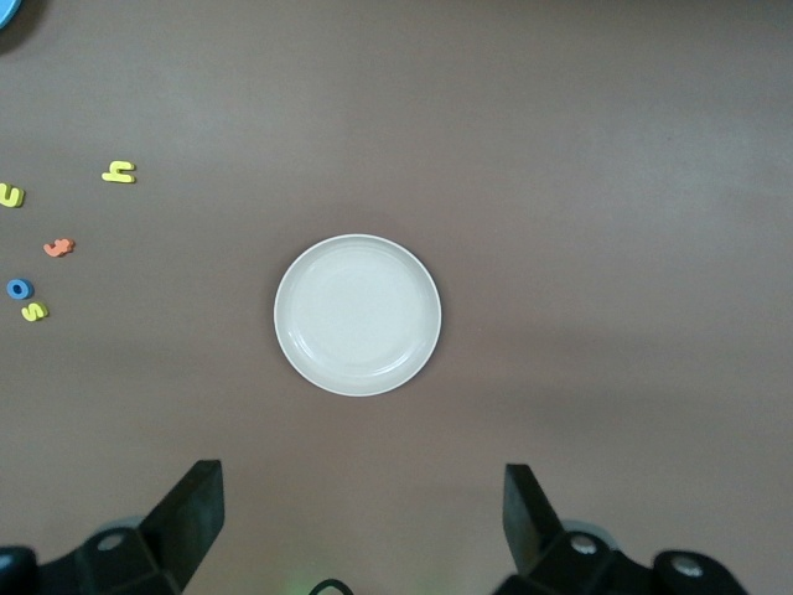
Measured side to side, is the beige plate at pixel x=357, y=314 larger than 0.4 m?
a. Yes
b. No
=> b. No
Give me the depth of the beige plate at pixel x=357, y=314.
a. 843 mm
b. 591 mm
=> b. 591 mm
